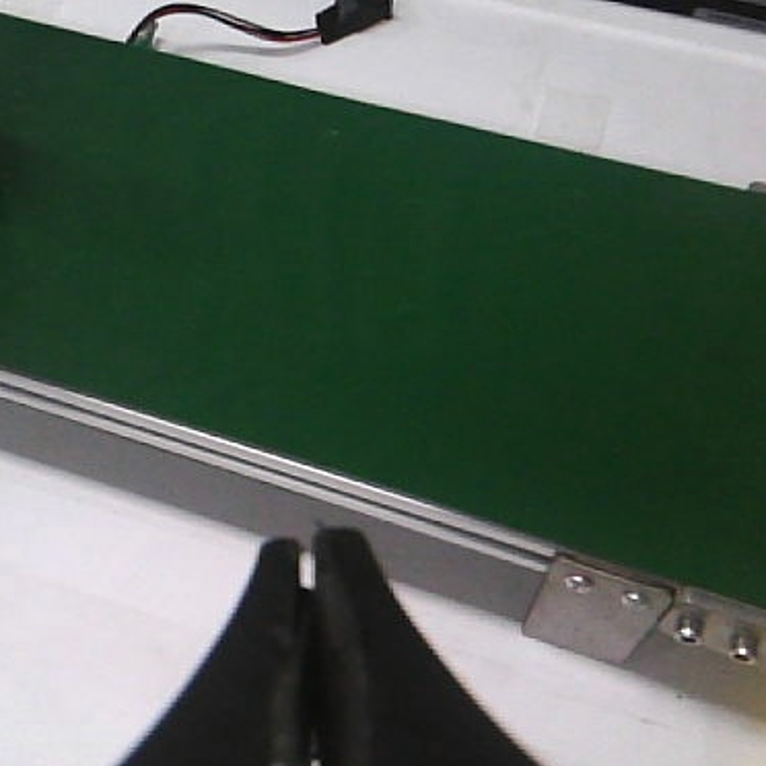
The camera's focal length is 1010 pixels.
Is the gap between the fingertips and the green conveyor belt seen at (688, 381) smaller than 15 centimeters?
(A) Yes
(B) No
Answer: (B)
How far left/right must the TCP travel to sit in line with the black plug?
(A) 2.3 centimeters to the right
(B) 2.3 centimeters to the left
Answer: (A)
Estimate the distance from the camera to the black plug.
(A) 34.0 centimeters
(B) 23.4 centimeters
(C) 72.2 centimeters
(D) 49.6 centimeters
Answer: (D)
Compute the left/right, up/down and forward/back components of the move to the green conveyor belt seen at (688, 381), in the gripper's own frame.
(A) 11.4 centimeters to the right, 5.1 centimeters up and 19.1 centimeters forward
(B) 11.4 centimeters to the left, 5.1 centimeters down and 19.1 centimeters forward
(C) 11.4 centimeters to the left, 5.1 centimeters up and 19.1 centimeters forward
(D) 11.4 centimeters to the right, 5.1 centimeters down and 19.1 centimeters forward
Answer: (D)
